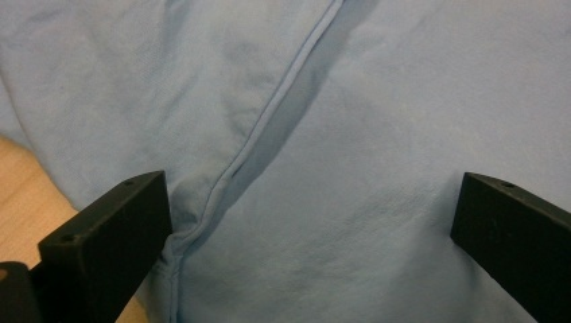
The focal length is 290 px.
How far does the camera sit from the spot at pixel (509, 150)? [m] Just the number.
0.118

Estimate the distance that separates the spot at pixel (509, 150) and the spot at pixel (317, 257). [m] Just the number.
0.090

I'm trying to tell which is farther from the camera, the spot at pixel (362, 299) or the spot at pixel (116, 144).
spot at pixel (116, 144)

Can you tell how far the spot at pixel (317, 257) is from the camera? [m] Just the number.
0.102

